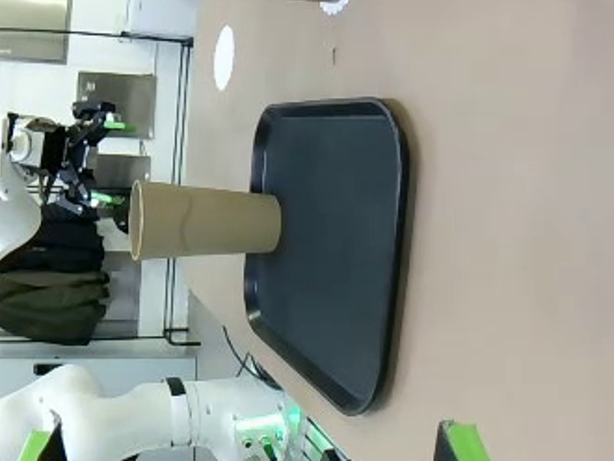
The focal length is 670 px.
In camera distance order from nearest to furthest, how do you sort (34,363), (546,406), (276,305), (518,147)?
(546,406)
(518,147)
(276,305)
(34,363)

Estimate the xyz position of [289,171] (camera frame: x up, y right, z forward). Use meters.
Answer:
(0.063, -0.018, 0.726)

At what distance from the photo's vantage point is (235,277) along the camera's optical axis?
2.954 feet

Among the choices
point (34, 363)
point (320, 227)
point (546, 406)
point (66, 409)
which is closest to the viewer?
point (546, 406)

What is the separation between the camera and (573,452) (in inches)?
13.18

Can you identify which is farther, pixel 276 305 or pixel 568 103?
pixel 276 305

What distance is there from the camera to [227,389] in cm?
105.2

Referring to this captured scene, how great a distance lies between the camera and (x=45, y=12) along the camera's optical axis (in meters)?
3.963

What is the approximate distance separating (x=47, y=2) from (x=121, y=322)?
2.199 meters

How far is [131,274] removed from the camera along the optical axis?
4410 mm

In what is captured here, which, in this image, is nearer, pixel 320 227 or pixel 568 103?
pixel 568 103

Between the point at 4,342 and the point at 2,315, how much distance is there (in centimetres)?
28.3

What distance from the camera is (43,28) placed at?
13.047ft

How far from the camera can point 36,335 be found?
13.181 ft

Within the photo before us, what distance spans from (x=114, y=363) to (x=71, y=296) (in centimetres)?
54.0

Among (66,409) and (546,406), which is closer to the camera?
(546,406)

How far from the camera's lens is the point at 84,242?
3.990m

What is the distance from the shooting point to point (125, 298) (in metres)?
4.421

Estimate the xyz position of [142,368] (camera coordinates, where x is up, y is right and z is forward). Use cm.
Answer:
(-90.9, -107.2, 427.1)

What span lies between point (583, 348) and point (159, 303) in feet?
14.301

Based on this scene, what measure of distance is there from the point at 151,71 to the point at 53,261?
1404 millimetres

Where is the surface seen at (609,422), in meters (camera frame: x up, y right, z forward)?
(-0.096, 0.157, 0.314)

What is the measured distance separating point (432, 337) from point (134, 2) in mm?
4125
